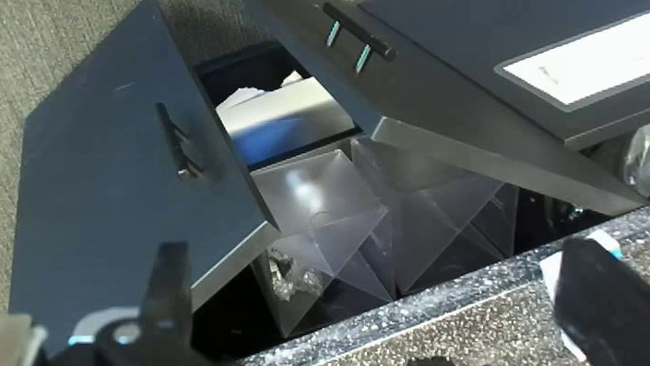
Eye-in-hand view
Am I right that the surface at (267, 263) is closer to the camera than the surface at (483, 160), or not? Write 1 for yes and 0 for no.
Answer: 0
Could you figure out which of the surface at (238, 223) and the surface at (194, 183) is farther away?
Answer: the surface at (194, 183)
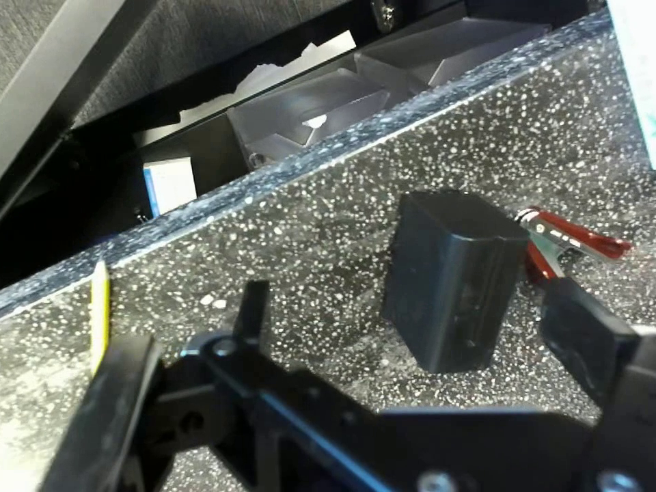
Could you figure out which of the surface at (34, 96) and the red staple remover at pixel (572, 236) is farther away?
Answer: the red staple remover at pixel (572, 236)
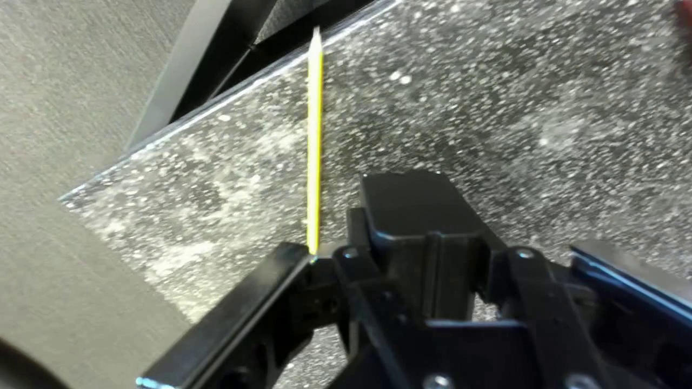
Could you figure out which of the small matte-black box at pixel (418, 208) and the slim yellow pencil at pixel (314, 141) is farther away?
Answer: the slim yellow pencil
